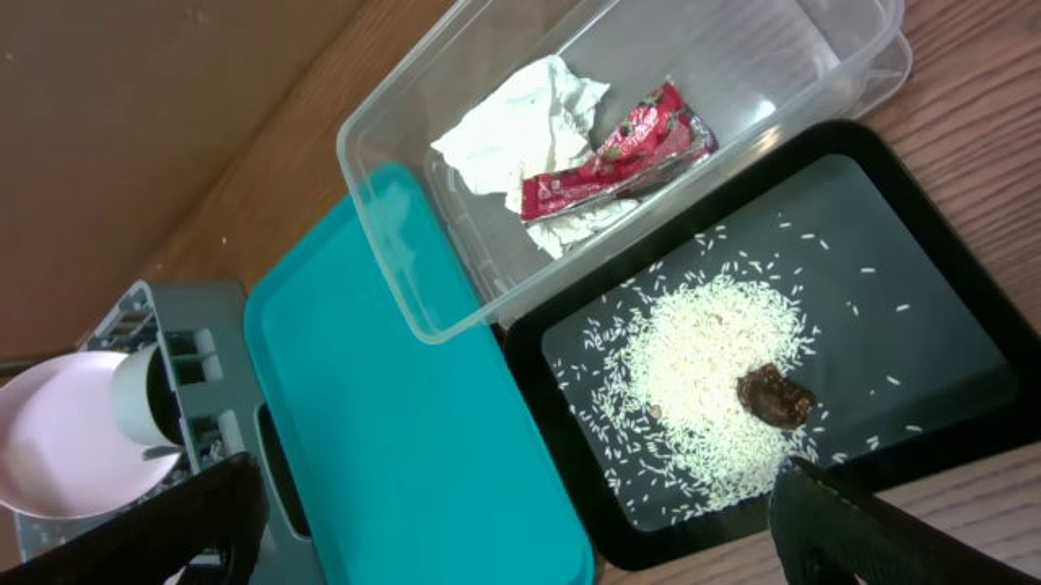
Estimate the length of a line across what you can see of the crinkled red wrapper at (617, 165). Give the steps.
Real size ≈ 12.6 cm
Edge pixels: (532, 222), (693, 115)
Size in the image = √((693 - 532)² + (222 - 115)²) = 193 px
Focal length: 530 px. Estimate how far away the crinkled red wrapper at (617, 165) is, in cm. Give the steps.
Distance = focal length × real size / size in the image = 530 × 12.6 / 193 = 34.6 cm
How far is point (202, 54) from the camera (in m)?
0.503
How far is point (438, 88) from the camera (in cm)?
39.5
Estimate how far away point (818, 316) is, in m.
0.317
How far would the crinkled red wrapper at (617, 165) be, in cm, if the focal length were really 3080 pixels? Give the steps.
Distance = focal length × real size / size in the image = 3080 × 12.6 / 193 = 201.1 cm
